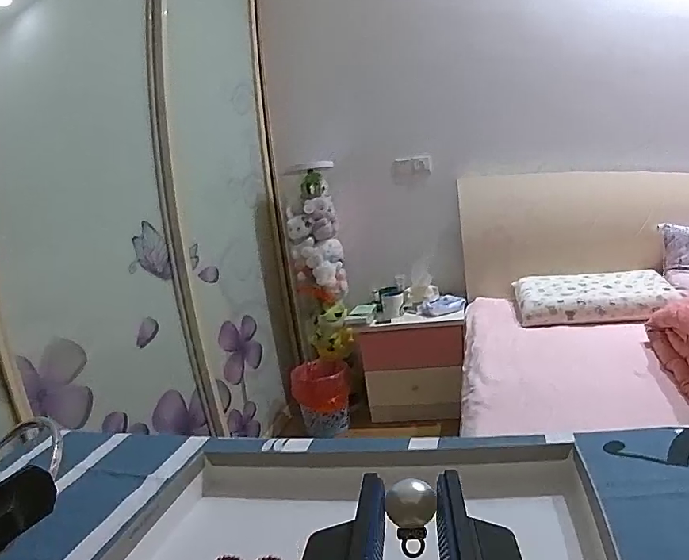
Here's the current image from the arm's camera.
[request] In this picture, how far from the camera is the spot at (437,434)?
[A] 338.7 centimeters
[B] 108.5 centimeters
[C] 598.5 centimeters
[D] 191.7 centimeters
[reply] D
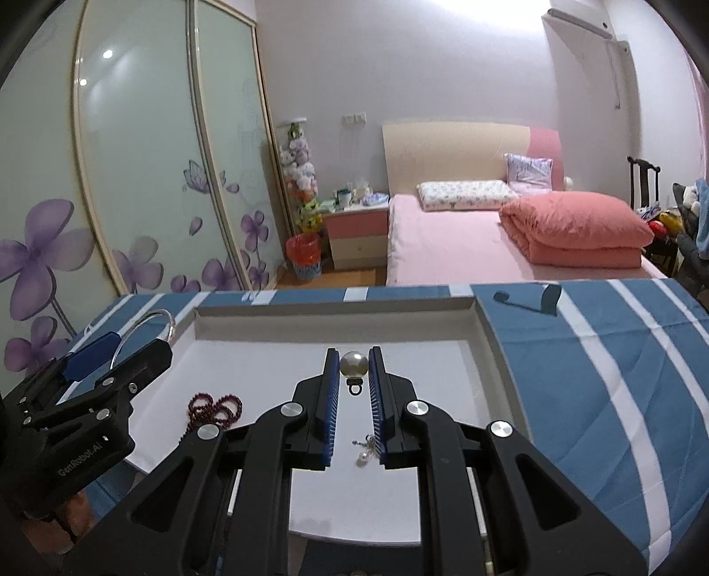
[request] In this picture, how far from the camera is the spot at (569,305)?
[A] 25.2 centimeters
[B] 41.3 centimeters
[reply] A
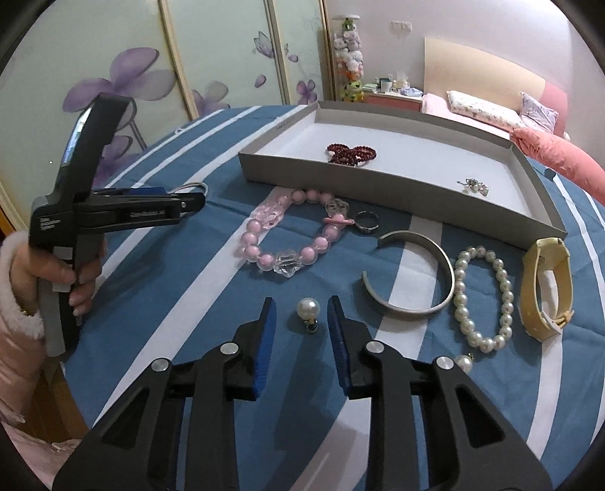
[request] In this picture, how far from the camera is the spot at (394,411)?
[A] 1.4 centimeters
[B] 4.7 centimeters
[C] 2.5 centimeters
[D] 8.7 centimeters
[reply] B
